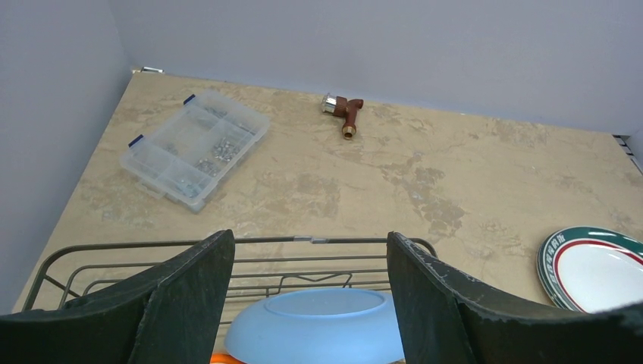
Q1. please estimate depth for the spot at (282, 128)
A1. 24.1 inches

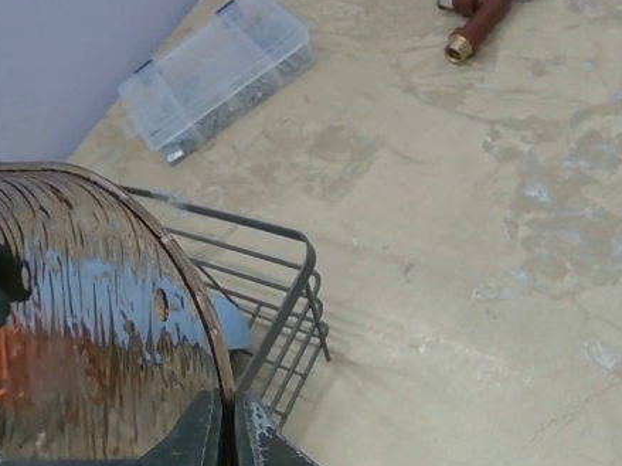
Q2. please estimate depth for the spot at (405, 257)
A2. 19.0 inches

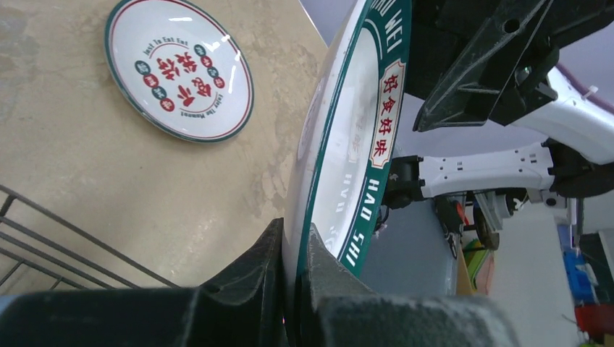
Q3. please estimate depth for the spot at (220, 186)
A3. 16.7 inches

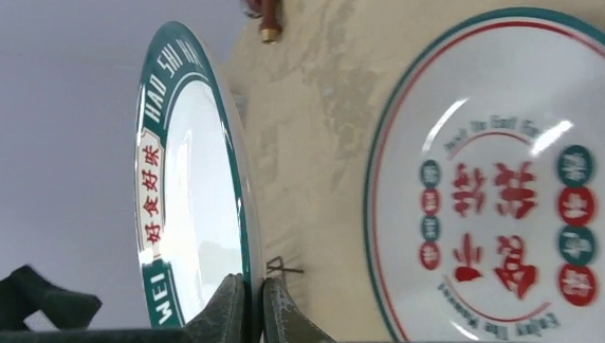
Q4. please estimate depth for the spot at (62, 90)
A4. 34.5 inches

